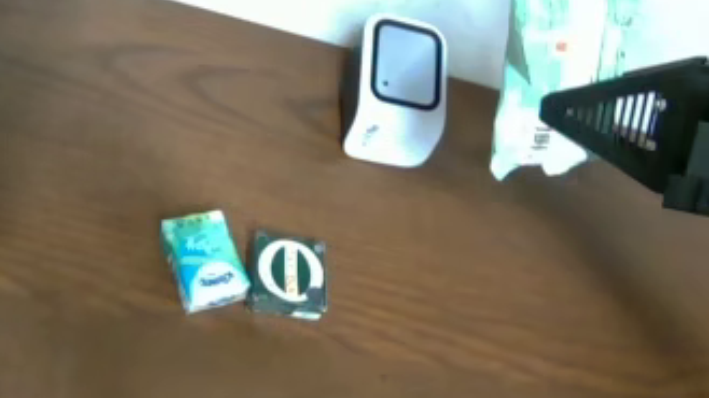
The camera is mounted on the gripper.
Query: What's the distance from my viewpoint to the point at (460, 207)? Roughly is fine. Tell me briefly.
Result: That's 28 inches.
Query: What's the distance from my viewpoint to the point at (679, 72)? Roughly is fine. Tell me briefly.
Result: That's 14 inches.
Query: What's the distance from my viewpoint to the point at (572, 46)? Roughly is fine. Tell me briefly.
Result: That's 16 inches.
